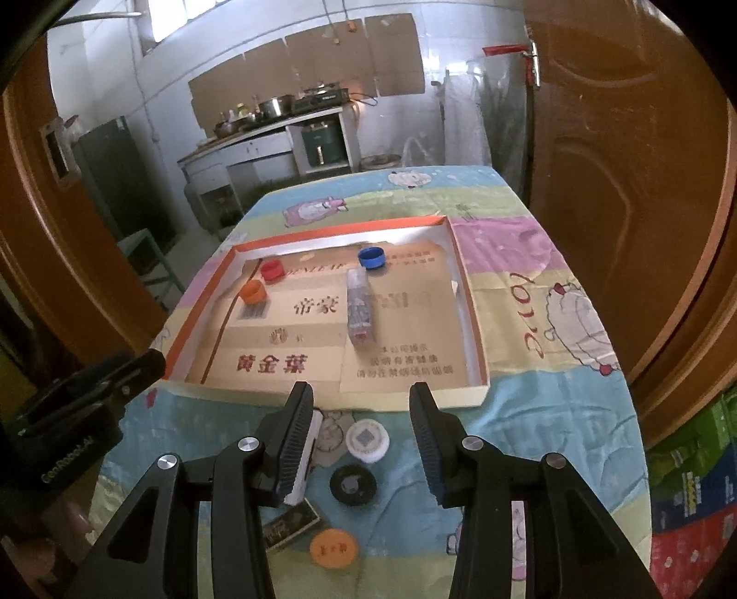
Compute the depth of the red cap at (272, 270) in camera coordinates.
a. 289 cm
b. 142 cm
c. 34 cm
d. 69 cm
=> c
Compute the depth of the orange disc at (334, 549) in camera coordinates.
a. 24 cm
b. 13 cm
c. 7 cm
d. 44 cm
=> b
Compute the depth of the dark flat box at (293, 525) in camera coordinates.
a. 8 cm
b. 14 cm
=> b
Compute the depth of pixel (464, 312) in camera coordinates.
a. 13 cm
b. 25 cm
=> b
